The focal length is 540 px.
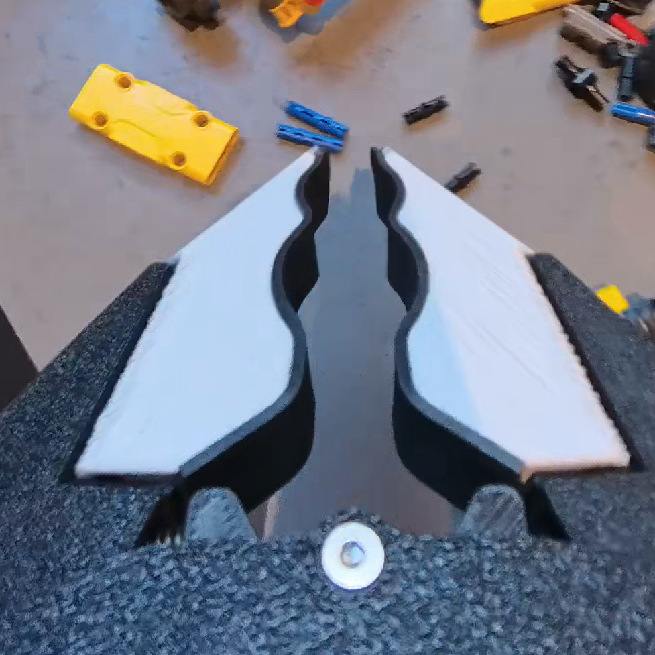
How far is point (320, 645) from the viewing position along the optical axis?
0.174 feet

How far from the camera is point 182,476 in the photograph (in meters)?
0.07

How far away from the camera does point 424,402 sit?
0.07 metres

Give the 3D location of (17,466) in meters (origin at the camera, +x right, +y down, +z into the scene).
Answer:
(-0.036, 0.015, 0.070)

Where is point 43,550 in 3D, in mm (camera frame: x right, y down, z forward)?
(-29, 21, 63)

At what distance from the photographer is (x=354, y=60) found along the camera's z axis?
18.5 cm

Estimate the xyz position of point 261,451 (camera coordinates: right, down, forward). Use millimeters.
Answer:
(-8, 14, 74)

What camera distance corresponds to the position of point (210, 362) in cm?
8.0

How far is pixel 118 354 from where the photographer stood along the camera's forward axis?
0.268 feet

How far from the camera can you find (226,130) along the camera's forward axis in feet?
0.59

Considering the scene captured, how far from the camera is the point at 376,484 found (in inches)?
7.41

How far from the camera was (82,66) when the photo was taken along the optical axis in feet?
0.63
